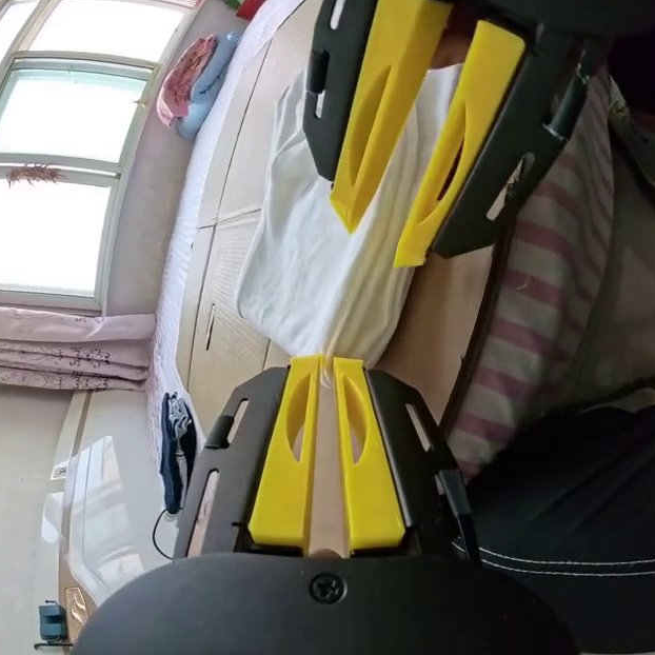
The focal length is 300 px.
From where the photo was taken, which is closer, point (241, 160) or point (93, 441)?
point (241, 160)

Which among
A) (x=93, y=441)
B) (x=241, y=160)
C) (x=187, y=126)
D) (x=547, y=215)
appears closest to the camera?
(x=547, y=215)

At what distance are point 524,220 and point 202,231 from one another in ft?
4.094

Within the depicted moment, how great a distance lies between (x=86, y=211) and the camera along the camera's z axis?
236.3 centimetres

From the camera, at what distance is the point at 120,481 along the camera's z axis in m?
1.417

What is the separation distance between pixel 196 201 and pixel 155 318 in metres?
1.406

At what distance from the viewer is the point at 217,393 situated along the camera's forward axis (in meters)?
0.785

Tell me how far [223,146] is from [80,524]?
2.034 m

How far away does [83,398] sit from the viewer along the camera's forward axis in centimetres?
213.6

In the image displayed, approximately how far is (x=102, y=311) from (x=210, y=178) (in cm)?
209.6

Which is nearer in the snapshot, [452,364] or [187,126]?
[452,364]

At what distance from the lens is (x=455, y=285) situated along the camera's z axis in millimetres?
240

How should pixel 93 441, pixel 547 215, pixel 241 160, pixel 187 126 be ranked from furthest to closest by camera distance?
pixel 187 126 → pixel 93 441 → pixel 241 160 → pixel 547 215

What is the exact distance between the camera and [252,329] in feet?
1.801

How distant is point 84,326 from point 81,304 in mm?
509

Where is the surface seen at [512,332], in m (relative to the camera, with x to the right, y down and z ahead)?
(0.148, 0.001, 0.212)

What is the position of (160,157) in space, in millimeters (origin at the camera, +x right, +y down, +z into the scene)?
(-1584, -1692, 2377)

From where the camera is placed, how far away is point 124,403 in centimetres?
224.0

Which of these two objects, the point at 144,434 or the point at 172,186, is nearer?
the point at 144,434

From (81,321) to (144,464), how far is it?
61.56 inches

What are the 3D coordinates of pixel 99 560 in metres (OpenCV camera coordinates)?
(-1.108, 1.088, 0.873)

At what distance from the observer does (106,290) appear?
2.404m

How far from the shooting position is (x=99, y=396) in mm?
2229
